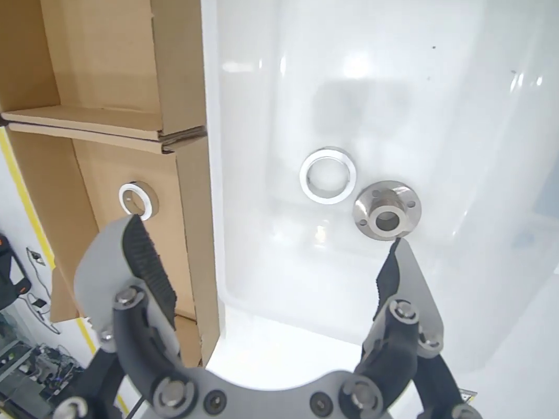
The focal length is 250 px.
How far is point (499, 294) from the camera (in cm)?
22.9
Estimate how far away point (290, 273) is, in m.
0.297
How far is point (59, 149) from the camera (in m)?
0.303
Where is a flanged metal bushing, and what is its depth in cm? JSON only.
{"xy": [388, 211], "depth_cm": 20.2}
